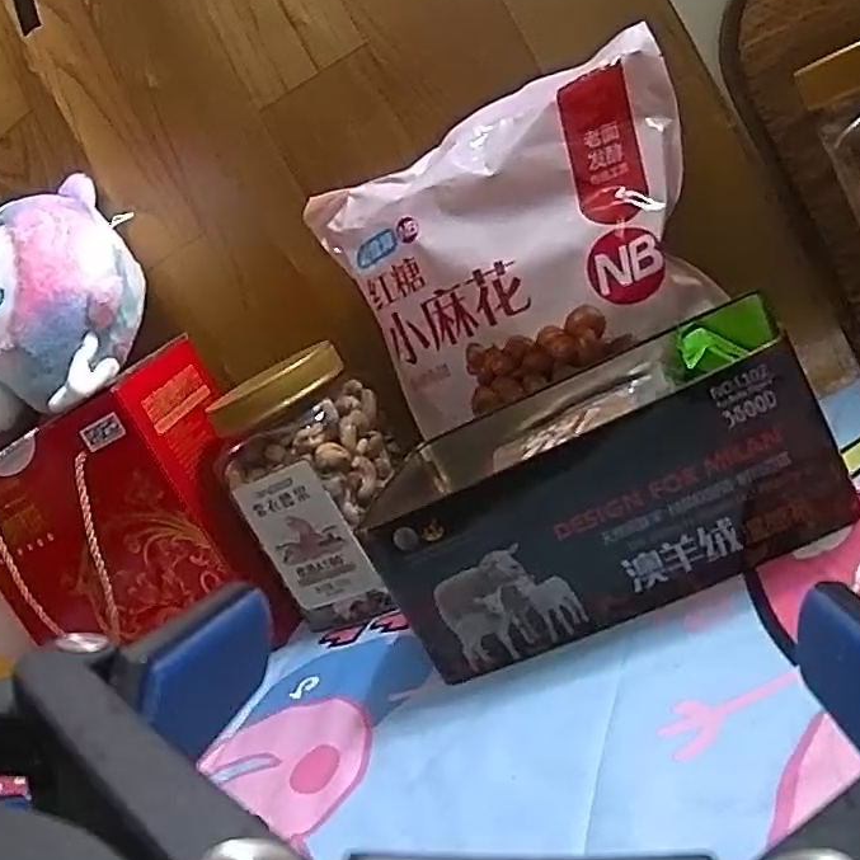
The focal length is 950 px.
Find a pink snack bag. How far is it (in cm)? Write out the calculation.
Position in the image: (507, 263)
Opposite edges: (378, 324), (679, 162)
Apparent size = sqrt((679 - 378)^2 + (324 - 162)^2) = 342 px
Physical size ≈ 20.0 cm
Distance from the camera = focal length * physical size / apparent size = 950 * 20.0 / 342 = 55.6 cm
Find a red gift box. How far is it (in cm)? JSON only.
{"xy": [92, 527], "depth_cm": 55.1}
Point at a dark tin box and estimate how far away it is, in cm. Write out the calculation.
Position in the image: (677, 464)
Opposite edges: (392, 594), (815, 402)
Apparent size = sqrt((815 - 392)^2 + (594 - 402)^2) = 465 px
Physical size ≈ 19.9 cm
Distance from the camera = focal length * physical size / apparent size = 950 * 19.9 / 465 = 40.7 cm
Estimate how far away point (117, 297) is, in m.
0.575
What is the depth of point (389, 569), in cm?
40.7
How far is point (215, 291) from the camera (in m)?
0.650
